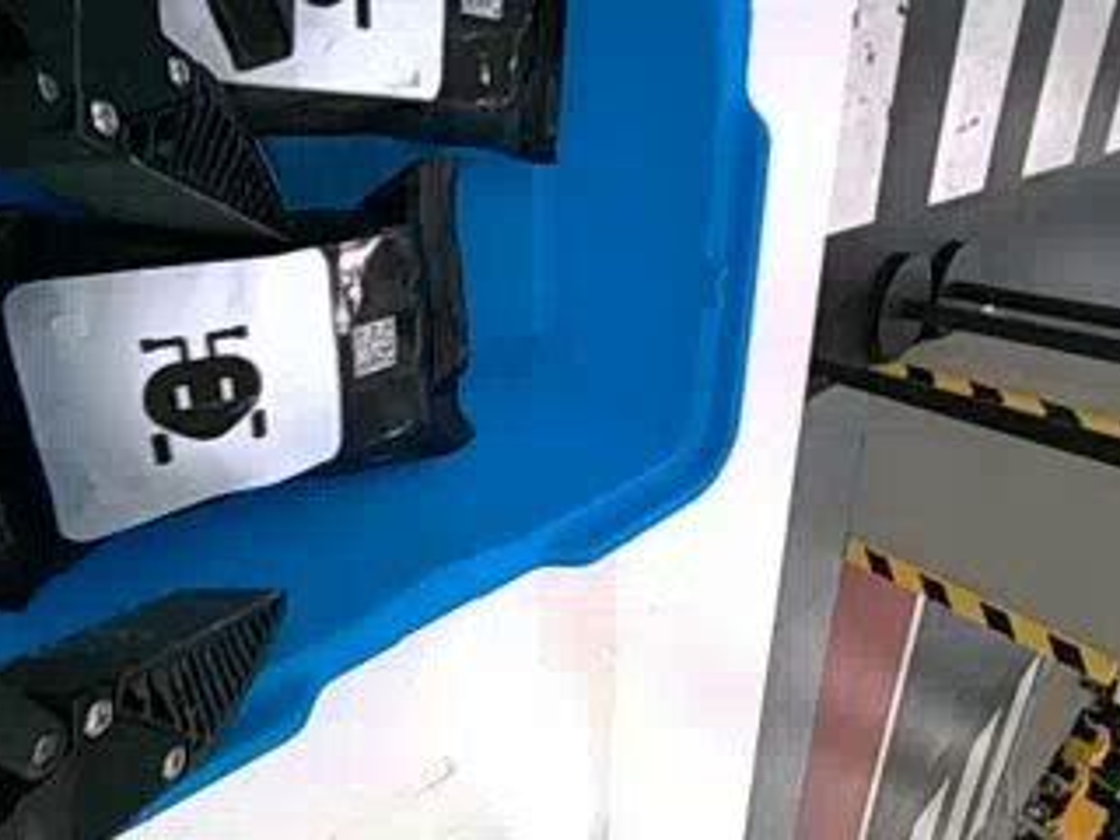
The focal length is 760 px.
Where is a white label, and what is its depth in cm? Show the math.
Pixel: (176, 358)
Opposite edges: (160, 270), (210, 500)
Size in pixels = sqrt((210 - 160)^2 + (500 - 270)^2) = 235 px
Real size ≈ 5.5 cm
Depth = focal length * real size / size in pixels = 760 * 5.5 / 235 = 17.8 cm
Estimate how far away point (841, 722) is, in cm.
318.4
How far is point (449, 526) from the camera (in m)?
0.213
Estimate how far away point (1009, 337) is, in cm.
203.2
